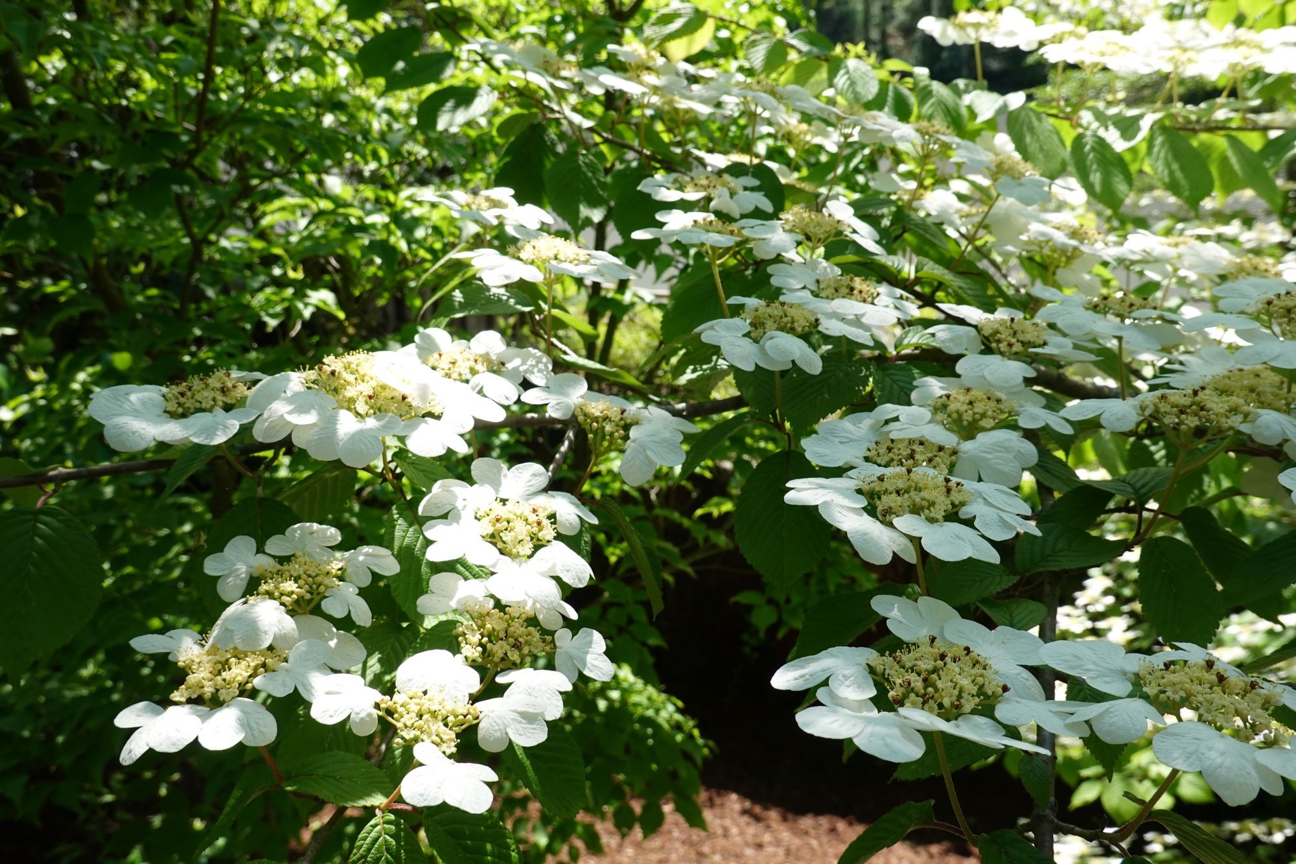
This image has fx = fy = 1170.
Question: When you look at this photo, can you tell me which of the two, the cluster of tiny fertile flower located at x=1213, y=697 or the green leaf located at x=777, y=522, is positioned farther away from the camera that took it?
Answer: The green leaf is the farther one.

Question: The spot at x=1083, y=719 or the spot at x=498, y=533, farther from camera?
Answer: I'd go with the spot at x=498, y=533.

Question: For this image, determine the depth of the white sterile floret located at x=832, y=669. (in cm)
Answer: The depth is 34.5 cm.

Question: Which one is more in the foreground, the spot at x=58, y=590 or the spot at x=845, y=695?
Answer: I'd say the spot at x=845, y=695.

